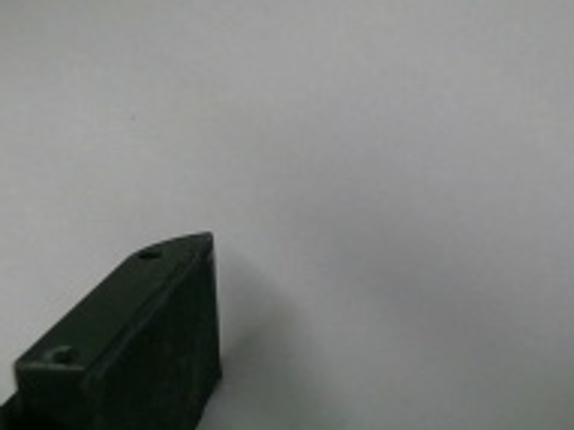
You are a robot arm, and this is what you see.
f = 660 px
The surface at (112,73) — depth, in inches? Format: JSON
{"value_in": 5.5}
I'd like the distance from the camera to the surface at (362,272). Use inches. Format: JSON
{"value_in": 4.3}
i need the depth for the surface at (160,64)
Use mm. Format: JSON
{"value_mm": 139}
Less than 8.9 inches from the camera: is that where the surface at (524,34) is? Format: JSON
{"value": true}
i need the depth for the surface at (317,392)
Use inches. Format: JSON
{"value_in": 4.0}
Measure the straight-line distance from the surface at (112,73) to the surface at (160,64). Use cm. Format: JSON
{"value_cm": 1.0}
